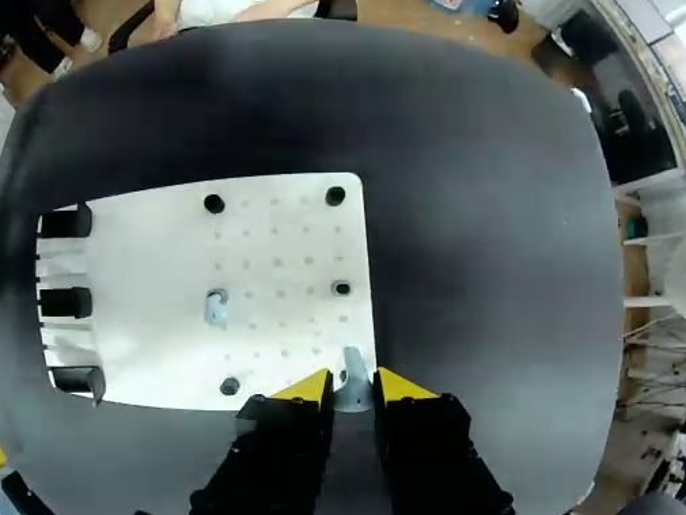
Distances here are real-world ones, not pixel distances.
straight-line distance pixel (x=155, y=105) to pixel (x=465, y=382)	0.35m
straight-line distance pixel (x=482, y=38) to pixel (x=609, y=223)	1.68m
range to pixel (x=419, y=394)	0.09m
